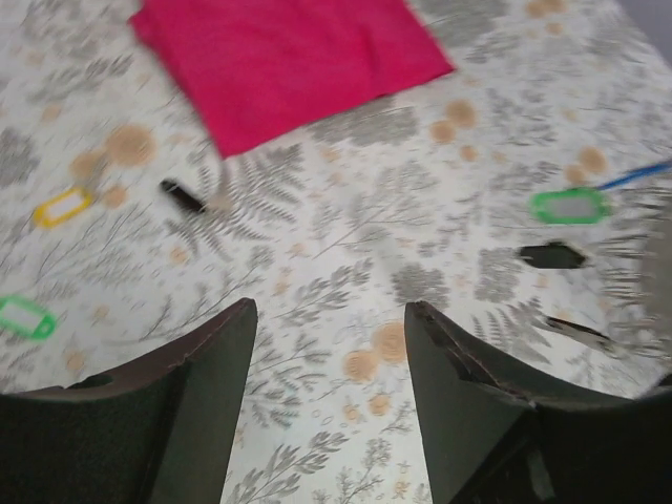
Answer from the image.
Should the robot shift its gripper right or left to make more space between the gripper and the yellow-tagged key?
right
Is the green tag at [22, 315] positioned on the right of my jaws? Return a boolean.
False
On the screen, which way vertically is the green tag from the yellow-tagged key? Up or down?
down
